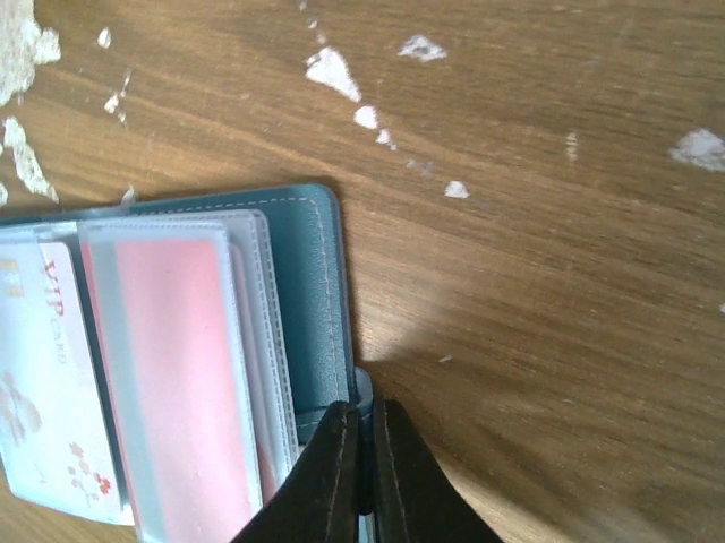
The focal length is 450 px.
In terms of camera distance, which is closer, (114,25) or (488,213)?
(488,213)

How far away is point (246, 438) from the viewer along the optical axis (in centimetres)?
9.7

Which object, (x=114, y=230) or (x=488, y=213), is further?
(x=114, y=230)

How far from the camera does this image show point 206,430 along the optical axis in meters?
0.102

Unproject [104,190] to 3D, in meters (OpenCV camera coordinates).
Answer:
(-0.074, -0.024, 0.125)

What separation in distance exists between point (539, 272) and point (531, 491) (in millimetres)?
46

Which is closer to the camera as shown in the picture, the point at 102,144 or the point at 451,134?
the point at 451,134

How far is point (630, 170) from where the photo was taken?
0.235 feet

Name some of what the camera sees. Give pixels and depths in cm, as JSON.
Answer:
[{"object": "card holder", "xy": [306, 283], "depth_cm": 9.5}]

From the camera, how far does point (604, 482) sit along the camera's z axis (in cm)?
8.4

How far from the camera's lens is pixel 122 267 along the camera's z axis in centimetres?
10.5

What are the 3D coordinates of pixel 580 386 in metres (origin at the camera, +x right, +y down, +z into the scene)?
(0.040, 0.021, 0.082)

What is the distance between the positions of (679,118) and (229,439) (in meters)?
0.105

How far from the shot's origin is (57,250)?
0.118 metres

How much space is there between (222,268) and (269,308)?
0.040ft

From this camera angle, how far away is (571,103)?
7.3cm

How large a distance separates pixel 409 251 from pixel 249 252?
1.26 inches

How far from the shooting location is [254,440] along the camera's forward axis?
0.317 ft
